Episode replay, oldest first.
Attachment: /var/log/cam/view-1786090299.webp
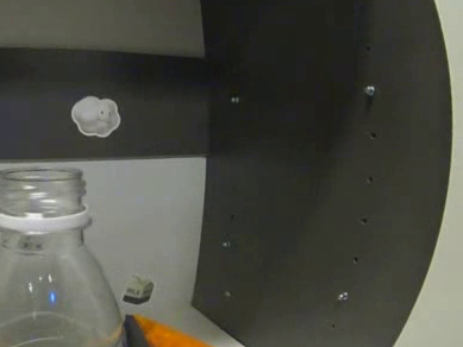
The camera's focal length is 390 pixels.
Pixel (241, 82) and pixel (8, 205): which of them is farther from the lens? pixel (241, 82)
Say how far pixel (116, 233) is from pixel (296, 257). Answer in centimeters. 17.5
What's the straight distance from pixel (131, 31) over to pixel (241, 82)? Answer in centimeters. 12.0
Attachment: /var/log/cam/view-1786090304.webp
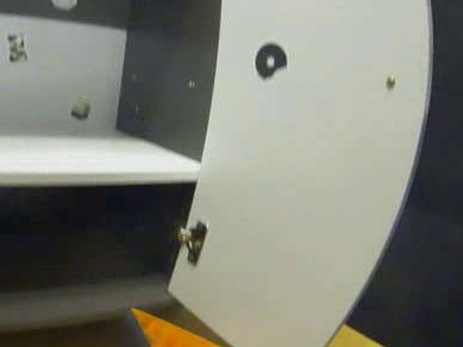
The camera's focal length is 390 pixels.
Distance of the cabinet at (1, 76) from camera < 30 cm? no
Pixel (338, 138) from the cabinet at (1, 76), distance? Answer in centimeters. 49.2
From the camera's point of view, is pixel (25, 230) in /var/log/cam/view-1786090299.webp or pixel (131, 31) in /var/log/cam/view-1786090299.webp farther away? pixel (131, 31) in /var/log/cam/view-1786090299.webp
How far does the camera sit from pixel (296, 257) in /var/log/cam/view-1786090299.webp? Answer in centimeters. 30.3
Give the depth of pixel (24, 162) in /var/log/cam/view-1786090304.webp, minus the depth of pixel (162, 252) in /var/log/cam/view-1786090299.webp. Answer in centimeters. -5.3
